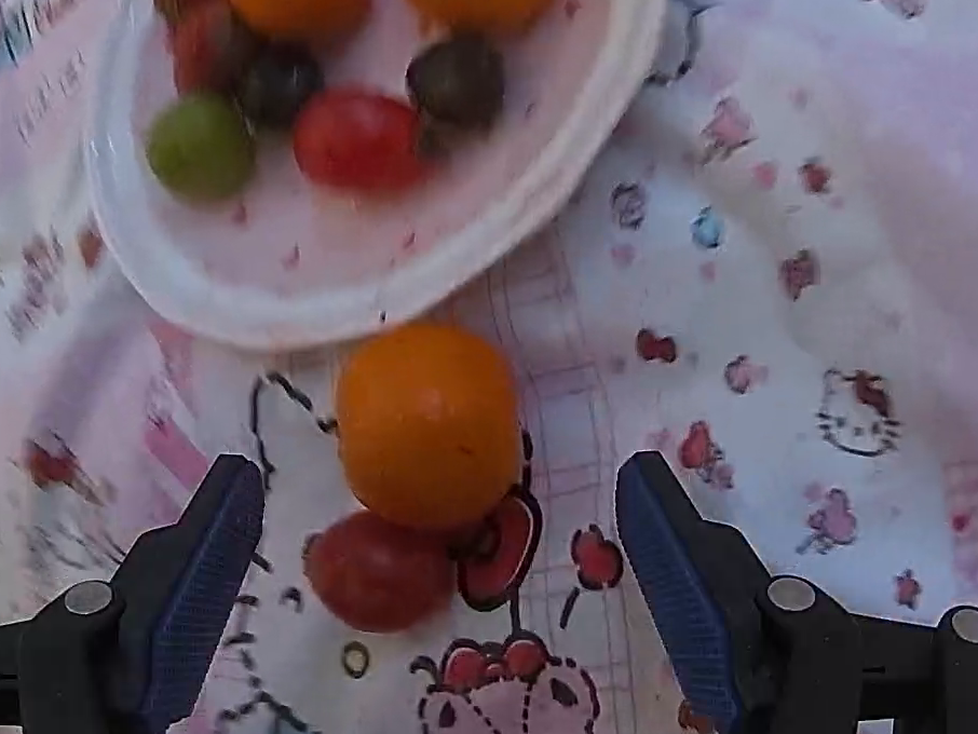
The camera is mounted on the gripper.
If the robot shifts sideways to the camera's right, does it go away from or toward the plate located at x=288, y=266? away from
If your eyes travel down the frame, which of the orange located at x=425, y=403 or the red fruit located at x=384, y=578 is the final one they meet? the red fruit
